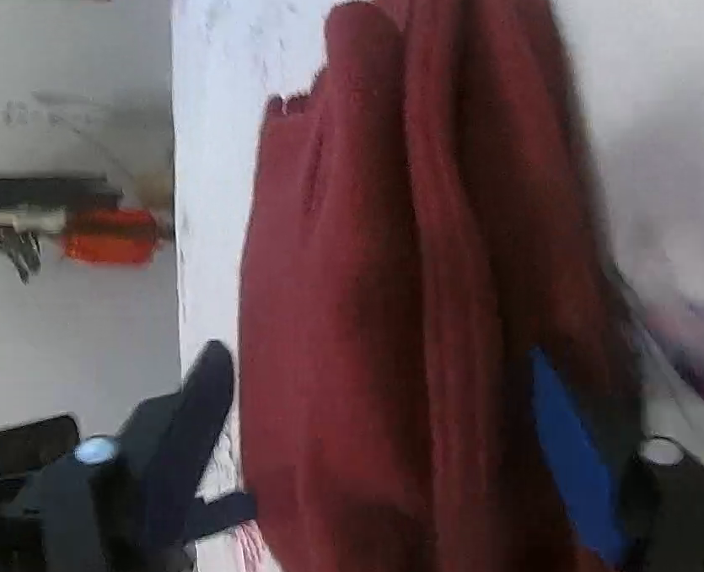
distance from camera to the spot at pixel (8, 160)?
Roughly 239.4 centimetres from the viewpoint.
Determine the distance from the spot at pixel (633, 128) to the spot at pixel (603, 181).
About 1.5 centimetres, straight-line.
So how far away from us is the spot at pixel (603, 181) in this picture?
10.9 centimetres.
Okay, the spot at pixel (633, 128) versus the spot at pixel (401, 232): which one's closer to the camera?
It looks like the spot at pixel (633, 128) is nearer.
Could you estimate how far the spot at pixel (65, 356) is from the camera?
232.2 centimetres from the camera.
